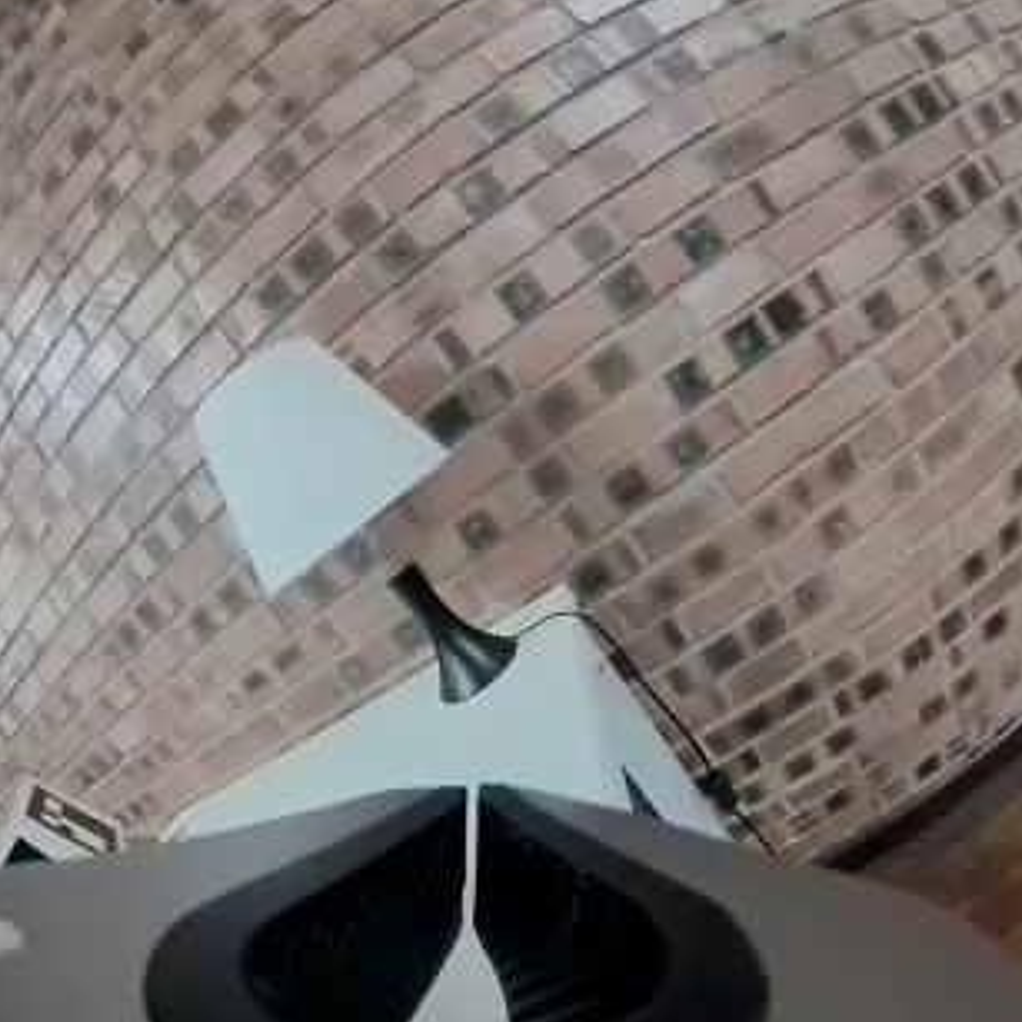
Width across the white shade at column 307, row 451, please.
0.165 m.
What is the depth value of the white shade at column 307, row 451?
0.390 m.
